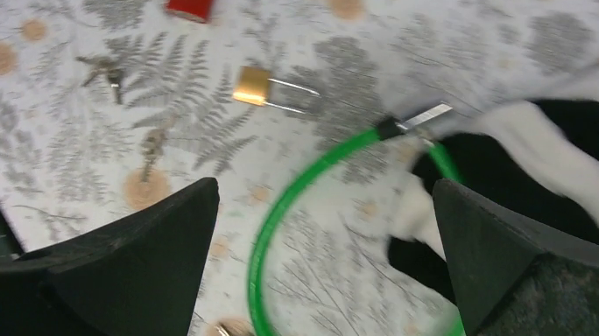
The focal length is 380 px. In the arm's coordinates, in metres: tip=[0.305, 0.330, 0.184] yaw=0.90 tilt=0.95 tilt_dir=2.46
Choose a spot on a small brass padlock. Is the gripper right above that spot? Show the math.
Small brass padlock: pixel (255, 78)
Going straight down, the gripper lands at: (324, 177)
Gap right in the image ~ -0.059 m
Gap up in the image ~ 0.084 m
Image right, in the arm's axes = (cos(yaw), sin(yaw)) = (cos(0.90), sin(0.90)) = (0.622, 0.783)
Image up, in the arm's axes = (-sin(yaw), cos(yaw)) = (-0.783, 0.622)
Move = gap right * image right + gap up * image up = -0.059 * (0.622, 0.783) + 0.084 * (-0.783, 0.622) = (-0.102, 0.006) m
Target = tip + move = (0.305, 0.330) + (-0.102, 0.006) = (0.203, 0.336) m
Distance to move = sqrt((-0.102)**2 + 0.006**2) = 0.102 m
Lined up (within 0.02 m)? 0.102 >= 0.02, so no
